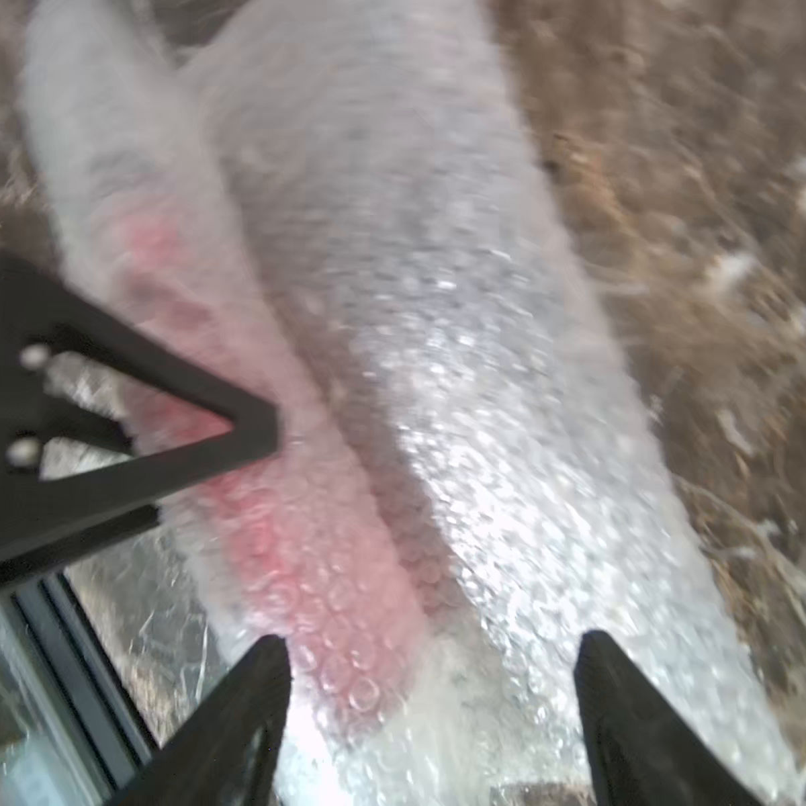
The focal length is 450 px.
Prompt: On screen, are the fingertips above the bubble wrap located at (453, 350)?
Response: No.

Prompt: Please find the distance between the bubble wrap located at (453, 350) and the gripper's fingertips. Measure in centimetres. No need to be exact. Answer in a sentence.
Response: Distance is 10 cm.

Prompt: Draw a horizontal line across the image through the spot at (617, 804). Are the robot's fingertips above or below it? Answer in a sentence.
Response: In the image, the robot's fingertips are above the spot at (617, 804).

